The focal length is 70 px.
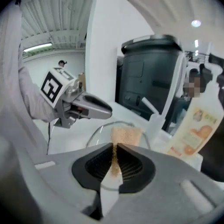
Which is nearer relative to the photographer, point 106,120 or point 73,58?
point 106,120

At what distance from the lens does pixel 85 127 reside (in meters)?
0.396

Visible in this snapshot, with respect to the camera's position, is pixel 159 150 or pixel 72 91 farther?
pixel 159 150

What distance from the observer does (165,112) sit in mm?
179

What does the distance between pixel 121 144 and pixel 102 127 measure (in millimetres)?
309

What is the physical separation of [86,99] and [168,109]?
10.37 inches

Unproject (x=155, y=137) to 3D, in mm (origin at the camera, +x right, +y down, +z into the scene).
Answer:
(174, 104, 229)

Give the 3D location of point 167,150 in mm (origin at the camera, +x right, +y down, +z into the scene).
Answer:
(196, 141, 173)

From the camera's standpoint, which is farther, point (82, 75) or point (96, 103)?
point (82, 75)

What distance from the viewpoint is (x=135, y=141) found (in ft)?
0.383

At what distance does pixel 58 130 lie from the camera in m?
0.381

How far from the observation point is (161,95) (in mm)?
373

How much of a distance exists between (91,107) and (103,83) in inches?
17.27

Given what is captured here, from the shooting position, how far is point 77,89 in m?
0.160

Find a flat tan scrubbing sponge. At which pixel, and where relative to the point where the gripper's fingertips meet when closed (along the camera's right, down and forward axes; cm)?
(126, 134), offset (2.7, -0.5, 1.5)

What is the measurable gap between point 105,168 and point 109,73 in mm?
594

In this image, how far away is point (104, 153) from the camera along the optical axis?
8.5 cm

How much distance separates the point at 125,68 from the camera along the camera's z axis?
52.5 centimetres
